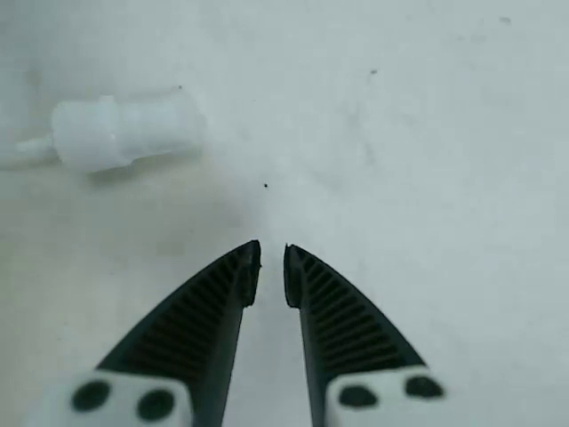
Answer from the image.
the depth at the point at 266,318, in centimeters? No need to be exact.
17 cm.
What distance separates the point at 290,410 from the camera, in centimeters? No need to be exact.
19 cm.
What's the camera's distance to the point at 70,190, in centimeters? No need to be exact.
16 cm.
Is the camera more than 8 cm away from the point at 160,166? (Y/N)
Y.
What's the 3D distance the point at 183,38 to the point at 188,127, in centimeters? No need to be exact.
3 cm.
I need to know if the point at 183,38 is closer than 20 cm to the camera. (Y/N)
Y.
